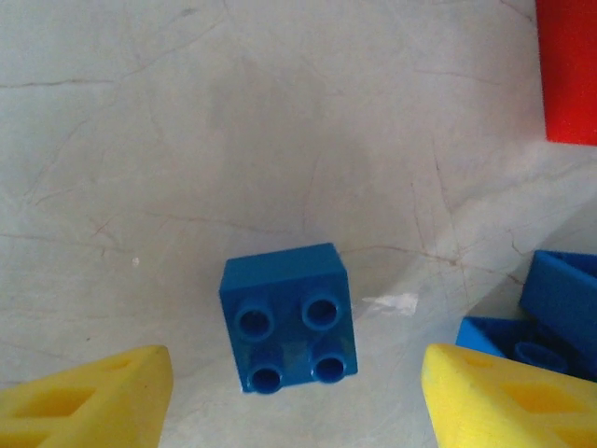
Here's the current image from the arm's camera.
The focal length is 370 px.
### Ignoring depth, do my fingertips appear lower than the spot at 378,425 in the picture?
No.

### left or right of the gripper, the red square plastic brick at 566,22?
Right.

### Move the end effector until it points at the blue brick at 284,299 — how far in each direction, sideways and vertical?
Left: 0.003m; up: 0.017m.

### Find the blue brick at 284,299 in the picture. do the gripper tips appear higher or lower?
Lower.

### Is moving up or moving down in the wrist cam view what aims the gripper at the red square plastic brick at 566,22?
Up.

